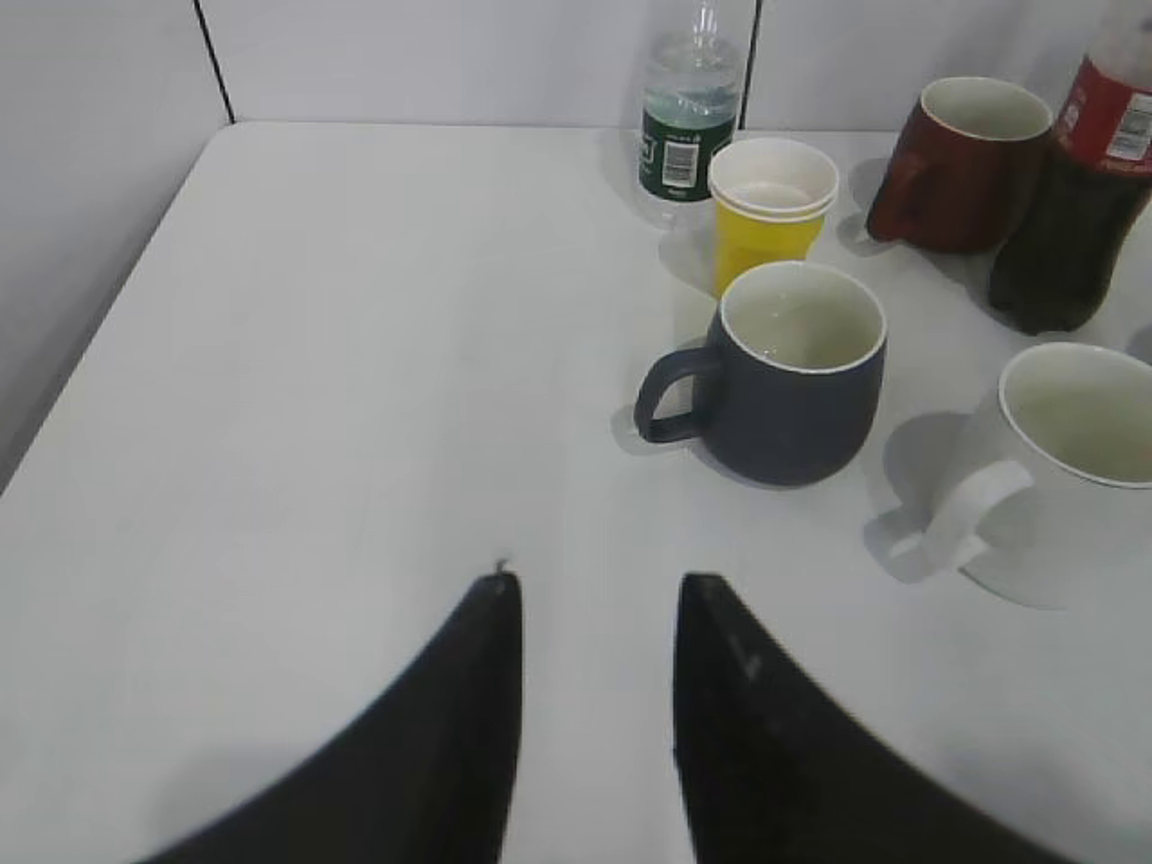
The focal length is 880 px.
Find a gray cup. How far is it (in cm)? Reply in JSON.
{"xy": [794, 369], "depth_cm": 38.4}
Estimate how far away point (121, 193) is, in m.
0.59
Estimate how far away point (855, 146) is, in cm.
66.5
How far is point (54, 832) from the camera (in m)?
0.33
